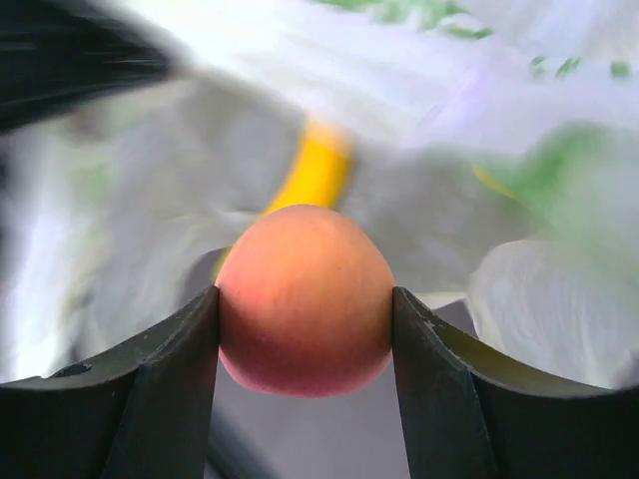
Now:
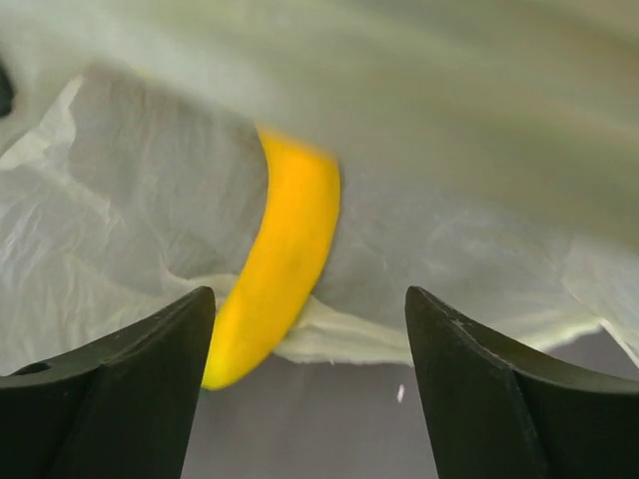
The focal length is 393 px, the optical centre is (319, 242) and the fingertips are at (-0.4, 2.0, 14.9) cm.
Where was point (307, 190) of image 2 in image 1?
[321, 173]
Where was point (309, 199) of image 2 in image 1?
[321, 179]
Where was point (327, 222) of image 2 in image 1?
[330, 199]
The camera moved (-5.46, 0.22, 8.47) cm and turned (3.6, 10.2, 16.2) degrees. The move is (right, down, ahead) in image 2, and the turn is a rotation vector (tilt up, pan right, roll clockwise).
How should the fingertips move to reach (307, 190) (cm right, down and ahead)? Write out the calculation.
In image 1: (321, 173)
Lens distortion: small
Corrected for the turn = (321, 173) rotated by (-3.6, -10.2, -16.2) degrees = (235, 209)
Disparity in x = 235 - 307 = -72 px
Pixels from centre = 235 - 319 = -84 px
Depth = (focal length * move right - pixels from centre * move ahead) / disparity = (393 * (-5.46) - (-84) * 8.47) / (-72) = (-2145.78 - (-711.48)) / (-72) = -1434.3 / (-72) = 19.9 cm
Right of the camera = (x - centre x) * depth / focal length = (307 - 319) * 19.9 / 393 = -0.6 cm
Down from the camera = (y - centre y) * depth / focal length = (190 - 242) * 19.9 / 393 = -2.6 cm
Offset = (right, down, depth) - fingertips = (-0.6, -2.6, 19.9) - (-0.4, 2.0, 14.9) = (-0.2, -4.6, 5.0) cm
Between the fingers? no
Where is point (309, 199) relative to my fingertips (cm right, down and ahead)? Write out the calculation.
In image 1: (321, 179)
Lens distortion: small
Corrected for the turn = (321, 179) rotated by (-3.6, -10.2, -16.2) degrees = (237, 215)
Disparity in x = 237 - 309 = -72 px
Pixels from centre = 237 - 319 = -82 px
Depth = (focal length * move right - pixels from centre * move ahead) / disparity = (393 * (-5.46) - (-82) * 8.47) / (-72) = (-2145.78 - (-694.54)) / (-72) = -1451.24 / (-72) = 20.2 cm
Right of the camera = (x - centre x) * depth / focal length = (309 - 319) * 20.2 / 393 = -0.5 cm
Down from the camera = (y - centre y) * depth / focal length = (199 - 242) * 20.2 / 393 = -2.2 cm
Offset = (right, down, depth) - fingertips = (-0.5, -2.2, 20.2) - (-0.4, 2.0, 14.9) = (-0.1, -4.2, 5.3) cm
Between the fingers? no
